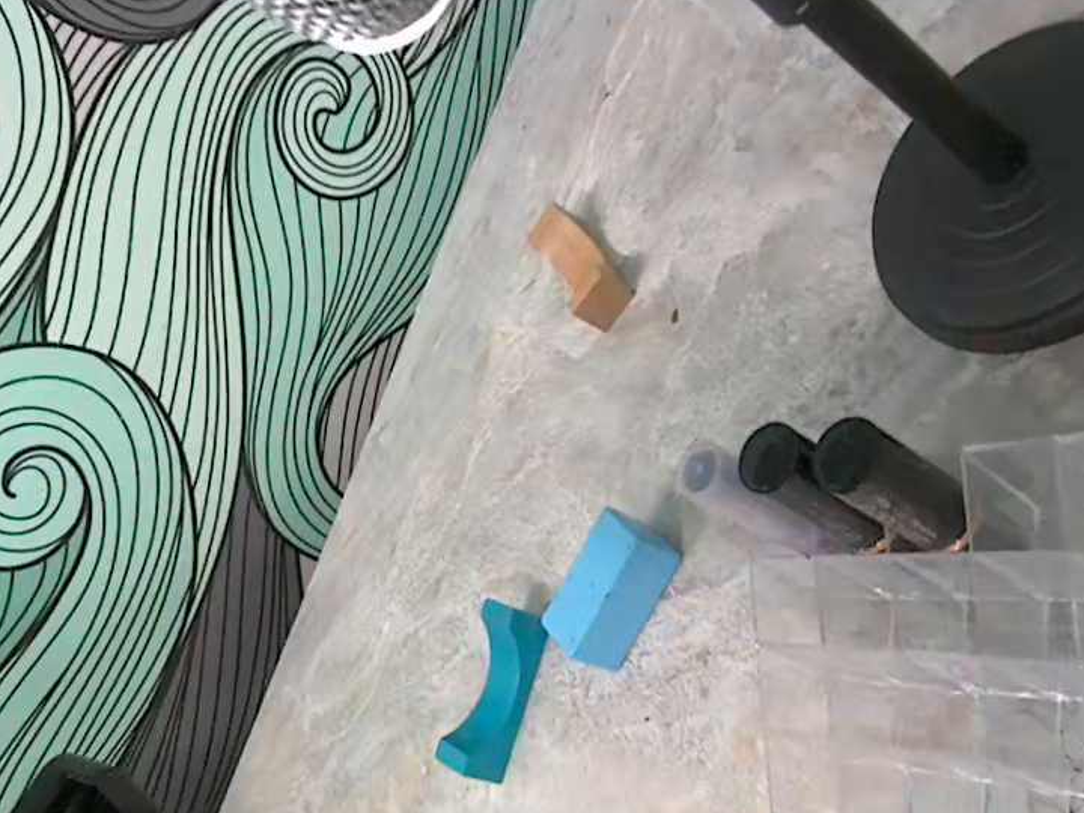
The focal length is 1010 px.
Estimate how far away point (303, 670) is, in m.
0.651
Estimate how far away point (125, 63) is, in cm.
57.6
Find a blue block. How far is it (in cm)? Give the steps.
Position in the image: (619, 575)
Endpoints: (572, 657), (646, 530)
Size in the image = sqrt((646 - 572)^2 + (657 - 530)^2) = 147 px
True size ≈ 5.8 cm
Distance from the camera = focal length * true size / size in the image = 1010 * 5.8 / 147 = 39.9 cm
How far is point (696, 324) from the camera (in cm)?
43.0
